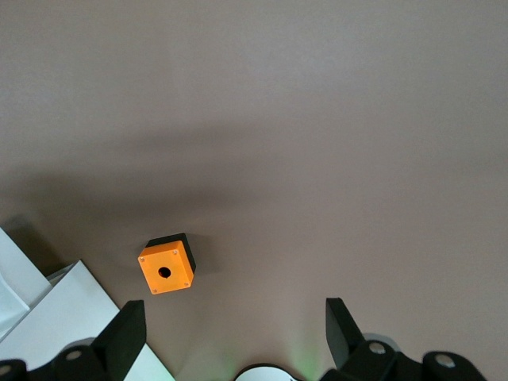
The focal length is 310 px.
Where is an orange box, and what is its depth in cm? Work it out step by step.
Position in the image: (167, 259)
Edge pixels: (160, 238), (173, 290)
Apparent size = sqrt((173 - 160)**2 + (290 - 238)**2) = 54 px
Actual size ~ 9.5 cm
Depth = focal length * actual size / apparent size = 310 * 9.5 / 54 = 54.5 cm
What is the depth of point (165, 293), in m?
0.614
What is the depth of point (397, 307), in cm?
63.4
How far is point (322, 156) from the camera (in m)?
0.528
